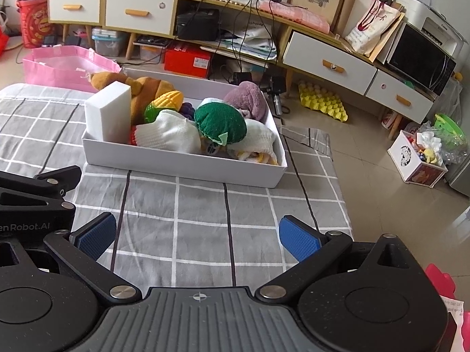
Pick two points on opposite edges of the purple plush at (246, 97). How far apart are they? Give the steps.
True span ≈ 7.1 cm
Edges: (234, 88), (265, 113)
Apparent span = sqrt((265 - 234)^2 + (113 - 88)^2) = 40 px
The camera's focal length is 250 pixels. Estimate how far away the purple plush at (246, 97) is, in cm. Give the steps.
Depth = focal length * true span / apparent span = 250 * 7.1 / 40 = 44.4 cm
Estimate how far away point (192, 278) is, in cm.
24.7
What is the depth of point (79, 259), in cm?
6.8
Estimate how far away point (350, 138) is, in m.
1.12
